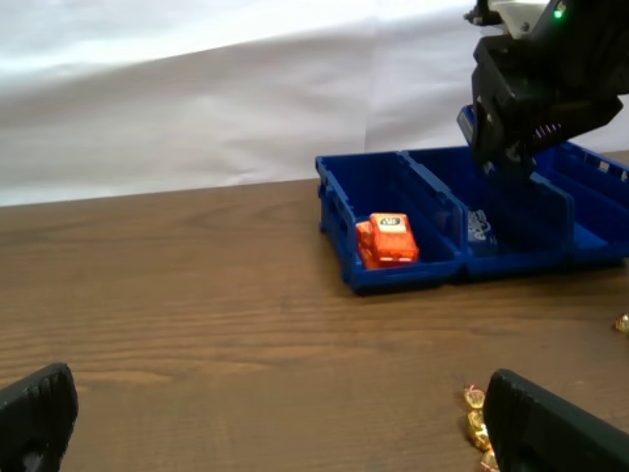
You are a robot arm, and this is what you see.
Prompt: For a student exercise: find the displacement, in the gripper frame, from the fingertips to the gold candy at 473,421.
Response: 4.8in right / 6.0in down / 5.0in forward

